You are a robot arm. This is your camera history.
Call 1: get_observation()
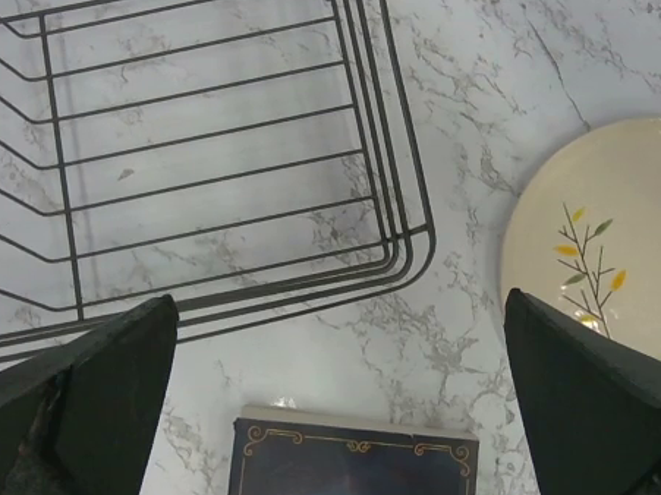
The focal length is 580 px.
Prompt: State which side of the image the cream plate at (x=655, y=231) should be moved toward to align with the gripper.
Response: left

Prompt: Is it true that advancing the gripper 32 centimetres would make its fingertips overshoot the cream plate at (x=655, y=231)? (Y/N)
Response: Y

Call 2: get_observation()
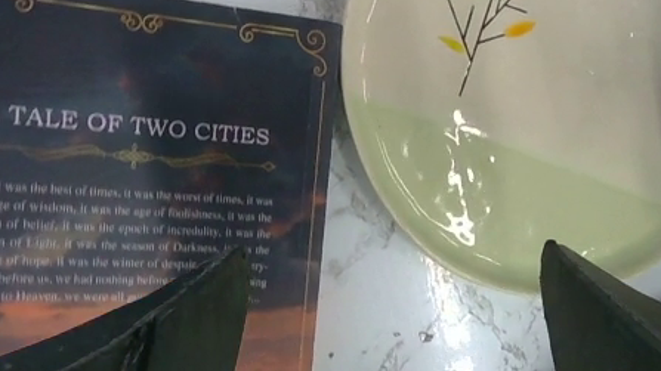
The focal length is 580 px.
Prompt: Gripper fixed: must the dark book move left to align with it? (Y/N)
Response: N

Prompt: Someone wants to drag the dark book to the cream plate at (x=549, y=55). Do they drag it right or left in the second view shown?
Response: right

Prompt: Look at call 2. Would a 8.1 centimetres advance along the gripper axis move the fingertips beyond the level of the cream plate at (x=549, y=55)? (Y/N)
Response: N

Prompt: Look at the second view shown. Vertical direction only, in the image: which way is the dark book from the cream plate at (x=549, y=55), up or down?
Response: down

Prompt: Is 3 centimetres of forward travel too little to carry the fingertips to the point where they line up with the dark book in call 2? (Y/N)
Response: Y

